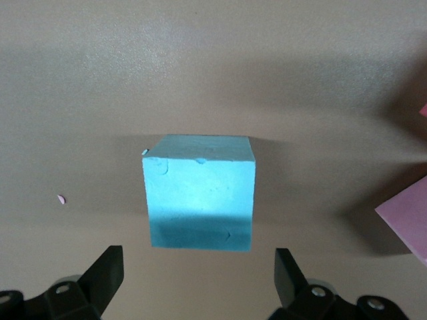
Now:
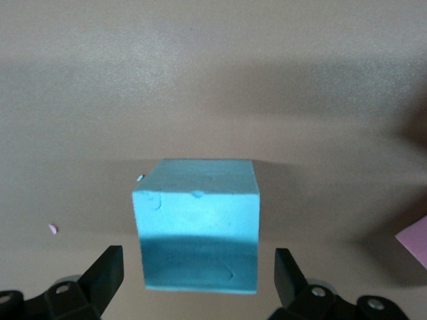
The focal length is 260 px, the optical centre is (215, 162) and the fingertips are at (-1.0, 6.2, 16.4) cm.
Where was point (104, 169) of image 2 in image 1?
[111, 143]
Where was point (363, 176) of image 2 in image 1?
[349, 153]
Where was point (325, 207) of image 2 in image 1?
[313, 182]
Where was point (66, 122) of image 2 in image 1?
[76, 98]
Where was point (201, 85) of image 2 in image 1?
[203, 66]
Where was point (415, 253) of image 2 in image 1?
[390, 223]
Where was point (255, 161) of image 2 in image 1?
[251, 138]
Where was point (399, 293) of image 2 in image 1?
[376, 262]
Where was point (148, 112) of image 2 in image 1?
[154, 90]
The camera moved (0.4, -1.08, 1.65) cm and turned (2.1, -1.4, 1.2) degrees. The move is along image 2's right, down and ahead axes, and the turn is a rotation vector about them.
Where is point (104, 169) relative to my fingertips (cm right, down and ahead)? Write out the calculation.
Same point in image 1: (111, 143)
Lens distortion: small
Corrected for the turn = (111, 143) rotated by (-2.1, 1.4, -1.2) degrees = (118, 155)
Parallax in x = 118 - 104 = 14 px
Pixels from centre = 118 - 215 = -97 px
Depth = (focal length * move right - pixels from centre * move ahead) / parallax = (260 * 0.4 - (-97) * 1.65) / 14 = (104 - (-160.05)) / 14 = 264.05 / 14 = 18.9 cm
Right of the camera: about -8.2 cm
Down from the camera: about 0.4 cm
Offset = (right, down, depth) - fingertips = (-8.2, 0.4, 18.9) - (-1.0, 6.2, 16.4) = (-7.2, -5.8, 2.5) cm
Between the fingers? no
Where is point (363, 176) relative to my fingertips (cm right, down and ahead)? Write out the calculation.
Same point in image 1: (349, 153)
Lens distortion: small
Corrected for the turn = (349, 153) rotated by (-2.1, 1.4, -1.2) degrees = (357, 160)
Parallax in y = 160 - 176 = -16 px
Pixels from centre = 160 - 162 = -2 px
Depth = (focal length * move down - pixels from centre * move ahead) / parallax = (260 * (-1.08) - (-2) * 1.65) / (-16) = (-280.8 - (-3.3)) / (-16) = -277.5 / (-16) = 17.3 cm
Right of the camera = (x - centre x) * depth / focal length = (363 - 215) * 17.3 / 260 = 9.8 cm
Down from the camera = (y - centre y) * depth / focal length = (176 - 162) * 17.3 / 260 = 0.9 cm
Offset = (right, down, depth) - fingertips = (9.8, 0.9, 17.3) - (-1.0, 6.2, 16.4) = (10.8, -5.3, 0.9) cm
Between the fingers? no
